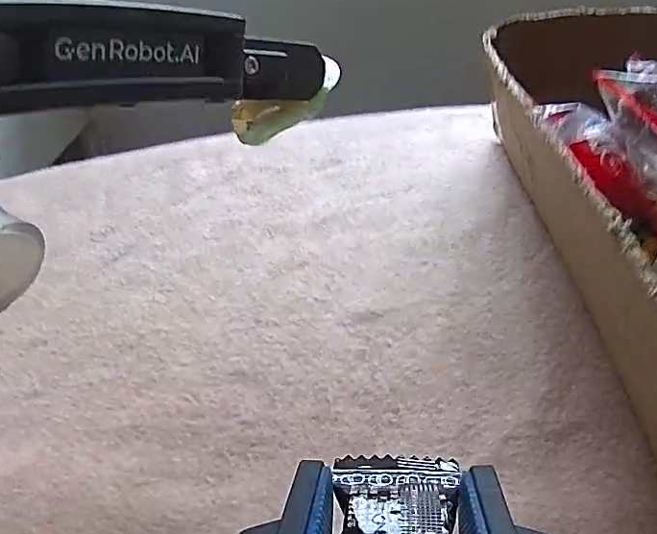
shallower of the pink cloth-covered tabletop seen at (290, 302) and the long open brown cardboard box seen at (636, 302) - The long open brown cardboard box
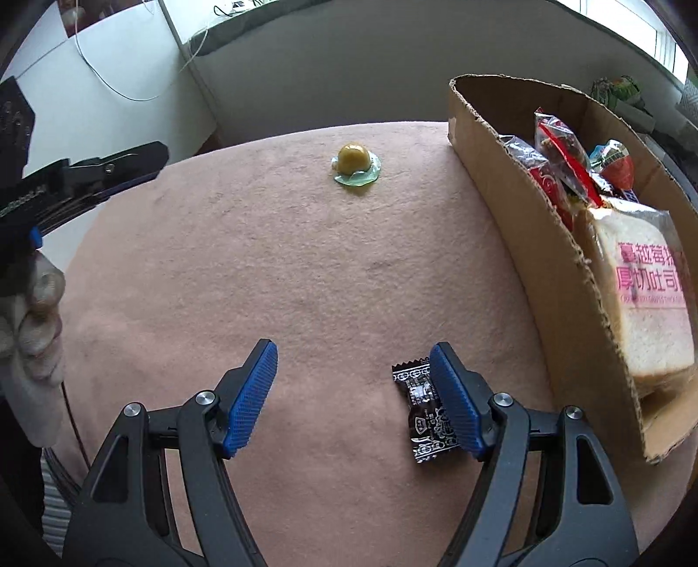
shallower of the black candy wrapper seen at (425, 415) and pixel (150, 204) - The black candy wrapper seen at (425, 415)
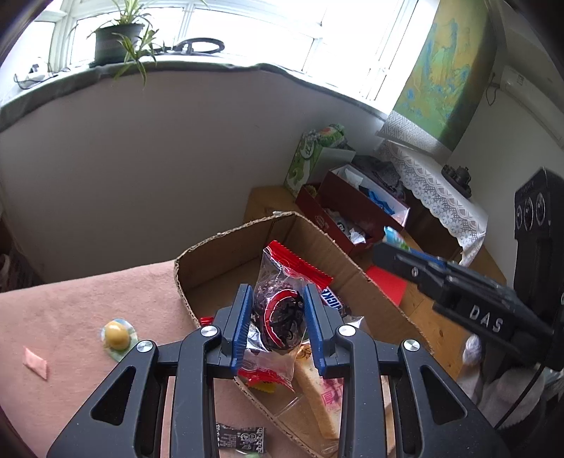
shallower of the cardboard box seen at (226, 261) and pixel (220, 161) - The cardboard box seen at (226, 261)
